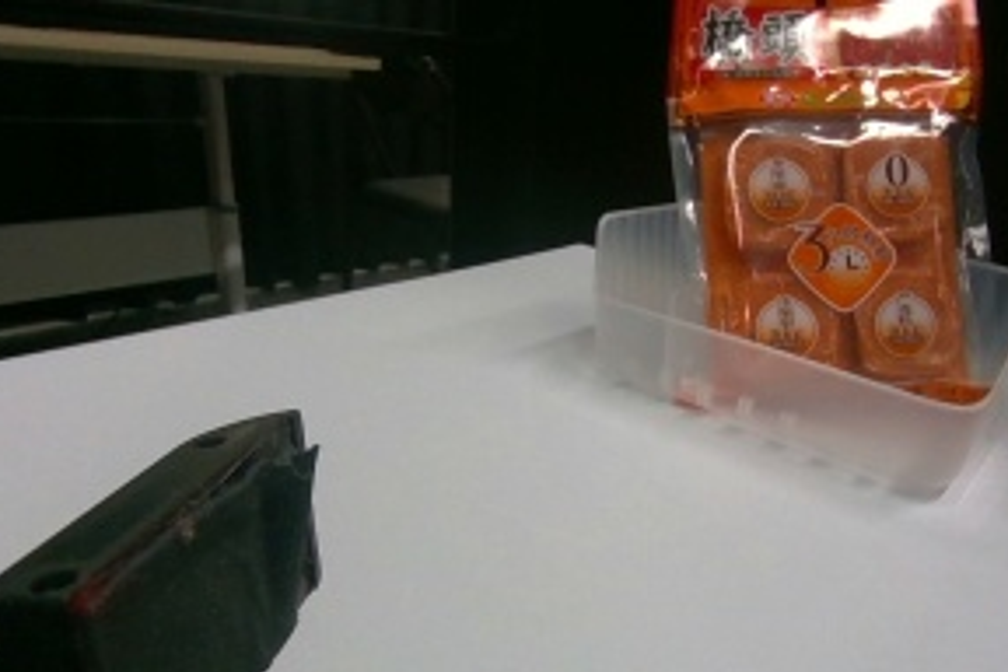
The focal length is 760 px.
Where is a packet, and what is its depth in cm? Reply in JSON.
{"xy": [824, 103], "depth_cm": 41.2}
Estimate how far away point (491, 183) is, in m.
1.569
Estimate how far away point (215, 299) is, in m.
2.205
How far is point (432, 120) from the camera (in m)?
2.397
